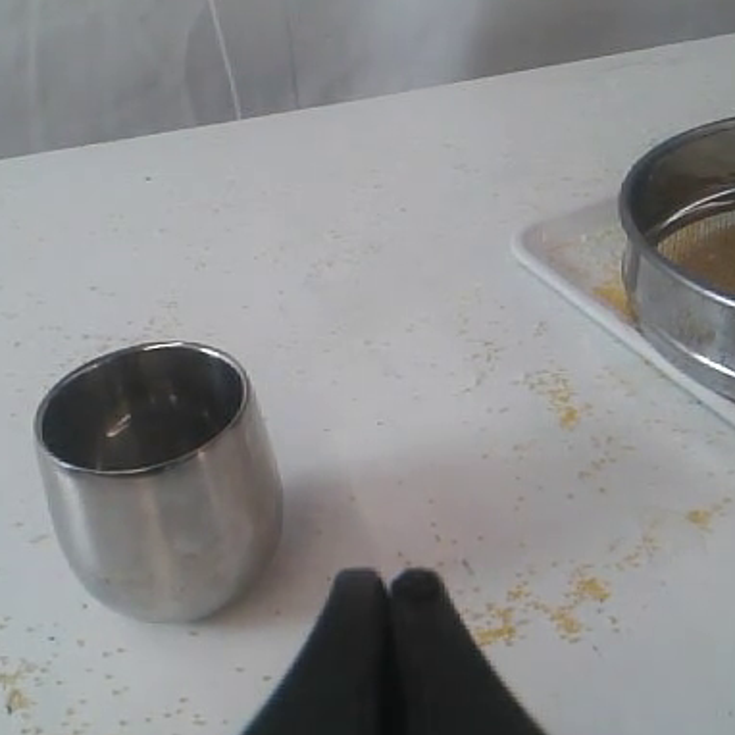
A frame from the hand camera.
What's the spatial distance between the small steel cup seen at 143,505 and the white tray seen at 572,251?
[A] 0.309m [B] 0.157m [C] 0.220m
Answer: [A] 0.309m
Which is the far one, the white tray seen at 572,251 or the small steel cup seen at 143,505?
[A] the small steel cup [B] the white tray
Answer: [B] the white tray
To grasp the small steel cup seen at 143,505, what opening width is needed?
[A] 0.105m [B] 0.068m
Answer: [B] 0.068m
